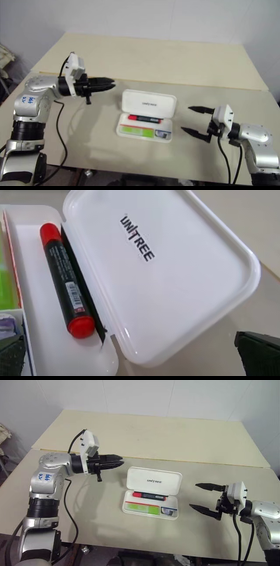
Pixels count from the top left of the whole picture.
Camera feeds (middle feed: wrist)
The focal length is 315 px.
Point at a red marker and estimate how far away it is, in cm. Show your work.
Pixel: (66, 280)
Edges: (54, 284), (75, 277)
Apparent size = √((75 − 54)² + (284 − 277)²) = 22 px
True size ≈ 1.5 cm
Depth = focal length × true size ÷ apparent size = 315 × 1.5 ÷ 22 = 21.5 cm
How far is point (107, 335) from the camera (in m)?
0.185
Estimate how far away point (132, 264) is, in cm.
19.9
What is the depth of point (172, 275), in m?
0.173
